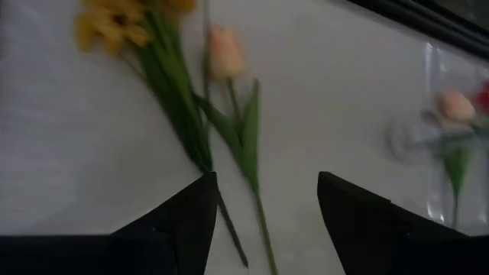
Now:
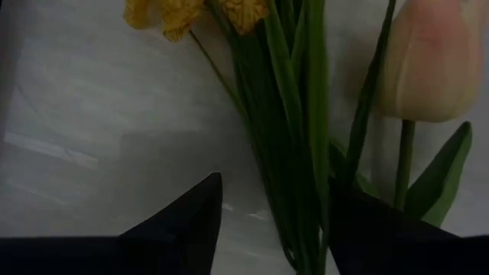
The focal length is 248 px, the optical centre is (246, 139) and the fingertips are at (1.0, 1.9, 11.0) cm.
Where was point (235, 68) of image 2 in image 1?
[144, 68]
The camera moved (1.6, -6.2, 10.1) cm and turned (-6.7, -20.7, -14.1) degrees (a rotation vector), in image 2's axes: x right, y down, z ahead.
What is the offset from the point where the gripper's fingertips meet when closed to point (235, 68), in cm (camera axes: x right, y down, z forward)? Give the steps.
Match in image 1: (144, 68)
Lens distortion: small
Corrected for the turn = (144, 68) rotated by (6.7, 20.7, 14.1) degrees = (259, 29)
Parallax in y = 29 - 68 = -39 px
Pixels from centre = 29 - 139 = -110 px
Depth = (focal length × move down - pixels from centre × move ahead) / parallax = (248 × (-6.2) - (-110) × 10.1) / (-39) = (-1537.6 - (-1111)) / (-39) = -426.6 / (-39) = 10.9 cm
Right of the camera = (x - centre x) × depth / focal length = (235 - 246) × 10.9 / 248 = -0.5 cm
Down from the camera = (y - centre y) × depth / focal length = (68 - 139) × 10.9 / 248 = -3.1 cm
From the fingertips = (right, down, depth) - fingertips = (-0.5, -3.1, 10.9) - (1.0, 1.9, 11.0) = (-1.5, -5.0, -0.1) cm
Between the fingers? no
